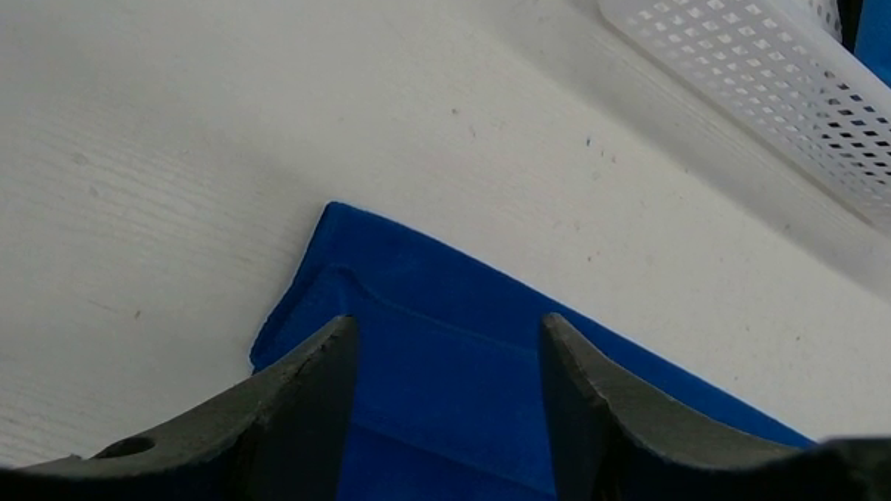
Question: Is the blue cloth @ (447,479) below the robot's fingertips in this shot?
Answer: yes

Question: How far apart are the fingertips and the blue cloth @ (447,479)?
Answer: 12.8 centimeters

